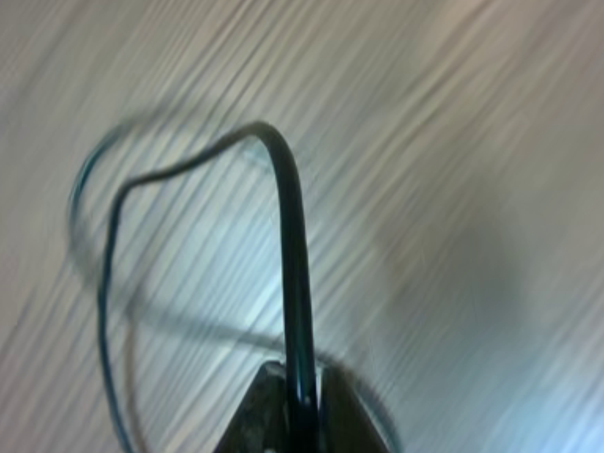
[request] camera to the surface at (x=11, y=153) distance pls
[reply] The surface at (x=11, y=153) sits about 13.1 in away.
[request] From where this photo was taken, how far away is the surface at (x=280, y=238)?
[reply] I'd say 12.5 in.
[request] Please report the distance between the lens and the surface at (x=161, y=66).
[reply] 12.9 in, roughly.
[request] What is the true 3D distance from the surface at (x=66, y=85) to the surface at (x=280, y=238)?
[reply] I get 6.8 in.
[request] Check: the surface at (x=269, y=7) nearer than 30 in to camera? Answer yes or no.
[reply] Yes.
[request] Depth reading at the surface at (x=66, y=85)?
[reply] Approximately 13.0 in.
